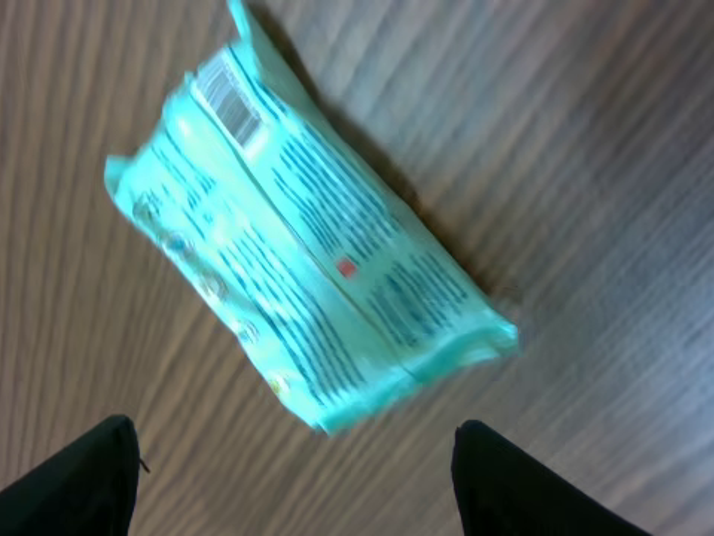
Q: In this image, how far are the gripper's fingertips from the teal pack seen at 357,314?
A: around 2.1 in
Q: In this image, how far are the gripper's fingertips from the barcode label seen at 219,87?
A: around 3.9 in
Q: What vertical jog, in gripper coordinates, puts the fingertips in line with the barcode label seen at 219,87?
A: 2.4 in up
